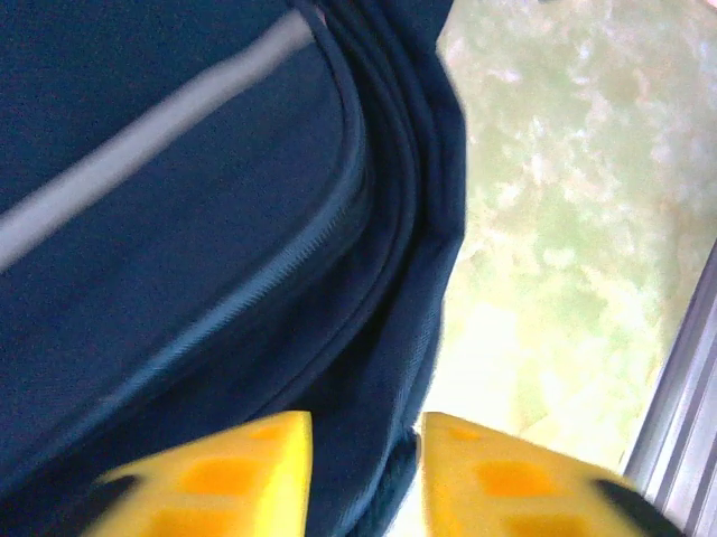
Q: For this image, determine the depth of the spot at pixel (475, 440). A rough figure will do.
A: Maybe 8 cm.
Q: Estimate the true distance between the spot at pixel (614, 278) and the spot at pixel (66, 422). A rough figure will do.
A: They're about 33 cm apart.
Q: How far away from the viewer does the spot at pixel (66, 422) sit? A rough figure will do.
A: Estimated at 16 cm.
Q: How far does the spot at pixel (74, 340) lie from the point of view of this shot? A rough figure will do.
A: 16 cm.
